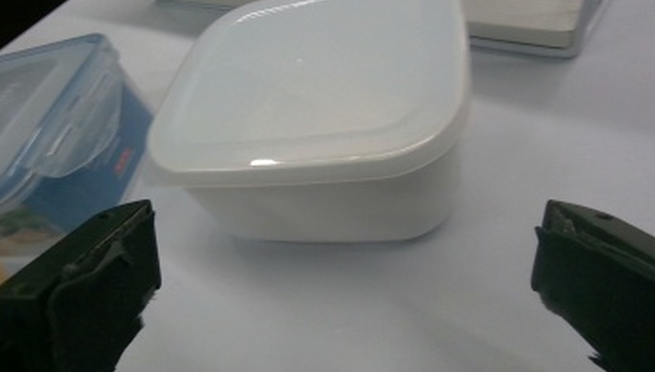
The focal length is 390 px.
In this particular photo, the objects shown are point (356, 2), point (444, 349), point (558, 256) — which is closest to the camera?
point (558, 256)

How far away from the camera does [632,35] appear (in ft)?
0.668

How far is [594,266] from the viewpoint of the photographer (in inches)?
2.86

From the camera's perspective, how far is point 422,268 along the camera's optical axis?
16.4cm

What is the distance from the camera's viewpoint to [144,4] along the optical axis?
41.3cm

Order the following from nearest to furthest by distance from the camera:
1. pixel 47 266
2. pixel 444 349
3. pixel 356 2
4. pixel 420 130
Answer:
pixel 47 266 < pixel 420 130 < pixel 444 349 < pixel 356 2

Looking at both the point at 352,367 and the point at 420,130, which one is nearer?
the point at 420,130

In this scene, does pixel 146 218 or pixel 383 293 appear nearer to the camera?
pixel 146 218

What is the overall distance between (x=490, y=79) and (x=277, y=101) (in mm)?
126

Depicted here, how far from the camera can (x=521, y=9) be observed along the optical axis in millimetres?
215

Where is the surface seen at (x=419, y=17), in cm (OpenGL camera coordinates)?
(3.6, 6.6, -15.5)

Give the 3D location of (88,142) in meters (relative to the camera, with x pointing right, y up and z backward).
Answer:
(-0.124, 0.022, -0.197)

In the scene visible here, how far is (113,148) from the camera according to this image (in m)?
0.217

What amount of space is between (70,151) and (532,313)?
214 millimetres

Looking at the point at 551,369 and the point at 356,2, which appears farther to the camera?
the point at 356,2

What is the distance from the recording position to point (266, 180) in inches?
5.29

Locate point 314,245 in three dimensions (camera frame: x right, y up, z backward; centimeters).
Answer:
(-0.6, -2.8, -18.4)

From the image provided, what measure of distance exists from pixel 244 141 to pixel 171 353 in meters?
0.105

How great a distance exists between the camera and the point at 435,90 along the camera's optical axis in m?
0.129

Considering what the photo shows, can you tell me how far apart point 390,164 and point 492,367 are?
0.081 m

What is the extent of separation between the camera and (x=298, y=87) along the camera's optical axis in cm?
15.1

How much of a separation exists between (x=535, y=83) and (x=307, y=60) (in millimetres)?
122

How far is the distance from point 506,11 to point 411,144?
148 mm
